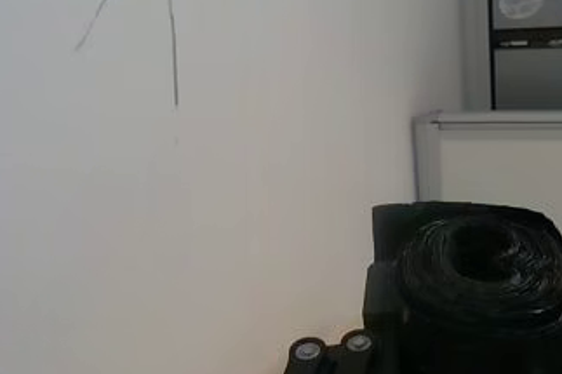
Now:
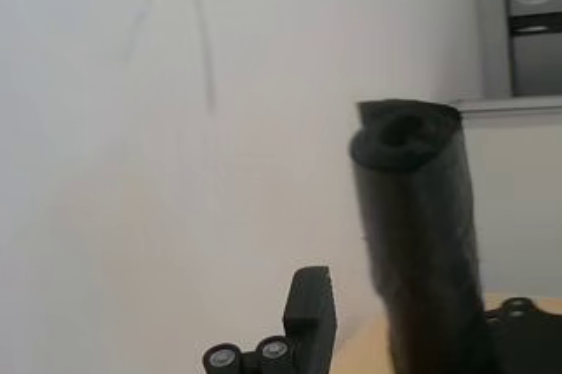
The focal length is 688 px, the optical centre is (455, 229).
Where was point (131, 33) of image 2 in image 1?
[93, 18]
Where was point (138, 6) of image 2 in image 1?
out of view
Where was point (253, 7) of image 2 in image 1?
[227, 1]
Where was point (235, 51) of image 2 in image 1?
[206, 45]
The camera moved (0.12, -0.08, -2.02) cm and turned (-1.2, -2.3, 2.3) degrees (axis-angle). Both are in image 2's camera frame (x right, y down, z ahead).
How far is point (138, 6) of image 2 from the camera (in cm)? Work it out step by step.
Match in image 1: out of view, so can't triangulate
Estimated depth: about 38.8 cm
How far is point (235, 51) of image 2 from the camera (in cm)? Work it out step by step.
Match in image 1: (206, 45)
Lens distortion: small
With the camera's turn undone = (206, 45) rotated by (1.2, 2.3, -2.3) degrees = (228, 42)
Disparity in y = 42 - 51 = -9 px, too small to triangulate
Estimated depth: about 47.9 cm
